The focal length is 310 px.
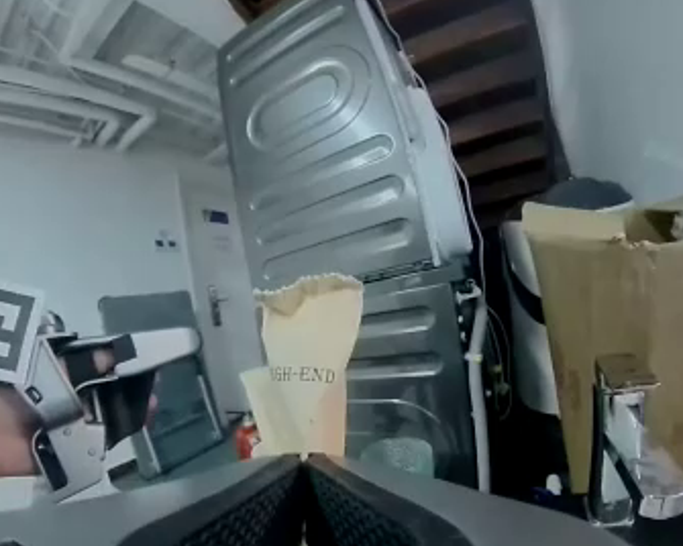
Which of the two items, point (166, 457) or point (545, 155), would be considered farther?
point (545, 155)

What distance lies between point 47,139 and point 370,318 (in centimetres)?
230.8

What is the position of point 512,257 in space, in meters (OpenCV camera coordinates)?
(0.696, -0.069, 1.188)

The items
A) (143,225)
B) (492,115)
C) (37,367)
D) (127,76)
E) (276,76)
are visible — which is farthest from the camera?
(143,225)

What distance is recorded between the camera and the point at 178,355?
0.750ft

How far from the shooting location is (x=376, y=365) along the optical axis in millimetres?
647

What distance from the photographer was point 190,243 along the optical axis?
2.269 m

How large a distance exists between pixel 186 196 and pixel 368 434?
2349 millimetres

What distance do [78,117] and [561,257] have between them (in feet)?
8.241

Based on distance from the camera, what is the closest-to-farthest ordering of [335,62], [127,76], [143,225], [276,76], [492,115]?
[335,62] → [276,76] → [127,76] → [492,115] → [143,225]

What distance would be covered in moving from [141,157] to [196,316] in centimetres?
129.8

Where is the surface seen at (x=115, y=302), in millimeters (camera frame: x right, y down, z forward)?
(-1282, 151, 1489)

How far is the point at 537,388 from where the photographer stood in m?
1.029

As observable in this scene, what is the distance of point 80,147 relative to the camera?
161.5cm

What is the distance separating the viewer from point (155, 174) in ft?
6.903

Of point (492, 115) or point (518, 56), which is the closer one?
point (518, 56)

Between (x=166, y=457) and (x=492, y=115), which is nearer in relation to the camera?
(x=166, y=457)

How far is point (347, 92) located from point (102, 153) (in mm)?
2039

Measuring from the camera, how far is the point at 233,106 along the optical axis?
81.3cm

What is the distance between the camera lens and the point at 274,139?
0.751m

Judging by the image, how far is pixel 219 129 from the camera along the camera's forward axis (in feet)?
7.600

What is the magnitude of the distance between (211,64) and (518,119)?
198.0 centimetres

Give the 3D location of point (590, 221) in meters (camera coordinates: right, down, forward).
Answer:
(0.576, -0.128, 0.621)
